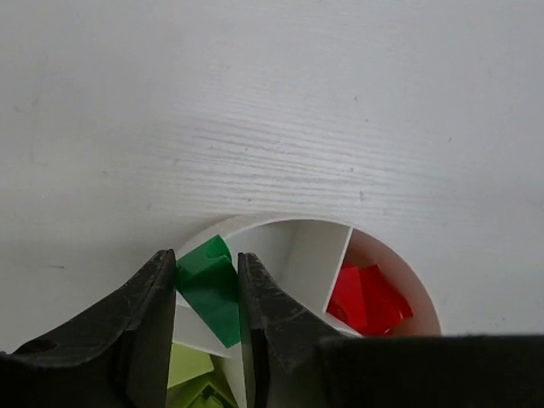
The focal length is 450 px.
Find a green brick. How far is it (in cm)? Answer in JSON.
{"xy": [214, 290], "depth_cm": 14.6}
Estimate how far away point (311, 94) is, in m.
0.296
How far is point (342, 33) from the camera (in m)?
0.298
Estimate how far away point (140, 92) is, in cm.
27.8
